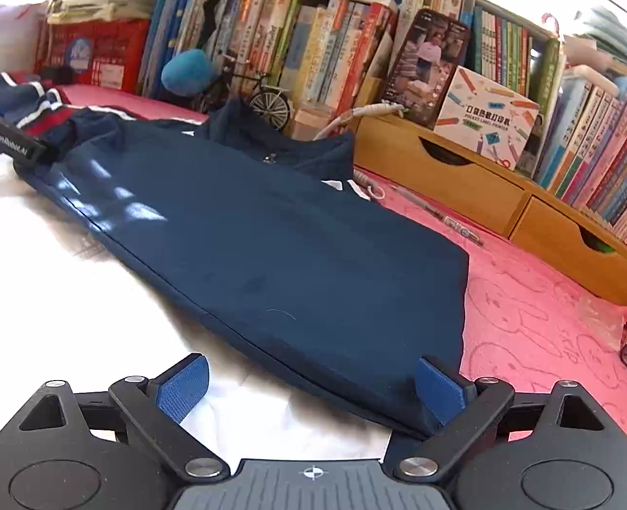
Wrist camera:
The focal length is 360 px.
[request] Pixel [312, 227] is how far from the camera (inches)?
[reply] 10
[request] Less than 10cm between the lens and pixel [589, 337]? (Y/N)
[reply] N
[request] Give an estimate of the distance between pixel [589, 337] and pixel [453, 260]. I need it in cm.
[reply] 20
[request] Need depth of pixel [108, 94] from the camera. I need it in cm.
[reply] 51
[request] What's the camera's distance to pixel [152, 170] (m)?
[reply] 0.27
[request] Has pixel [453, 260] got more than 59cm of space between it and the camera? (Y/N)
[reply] N
